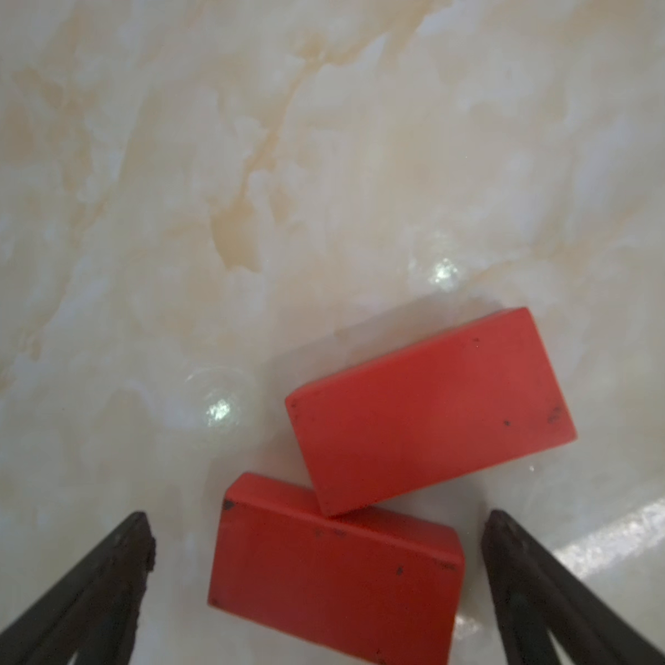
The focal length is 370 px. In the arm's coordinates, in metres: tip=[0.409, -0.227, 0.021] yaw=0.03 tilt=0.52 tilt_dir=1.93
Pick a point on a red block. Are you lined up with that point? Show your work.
Red block: at (352, 583)
Spot straight below the gripper: (319, 534)
Error right in the image ≈ 0.009 m
Error up in the image ≈ -0.007 m
Image right, in the arm's axes = (cos(yaw), sin(yaw)) = (cos(0.03), sin(0.03)) = (1.000, 0.030)
Image up, in the arm's axes = (-sin(yaw), cos(yaw)) = (-0.030, 1.000)
Move = error right × image right + error up × image up = 0.009 × (1.000, 0.030) + (-0.007) × (-0.030, 1.000) = (0.009, -0.007) m
Goal = tip + move = (0.409, -0.227) + (0.009, -0.007) = (0.418, -0.234) m
Length of the move = √(0.009² + (-0.007)²) = 0.011 m
Lined up (within 0.02 m)? 0.011 < 0.02, so yes
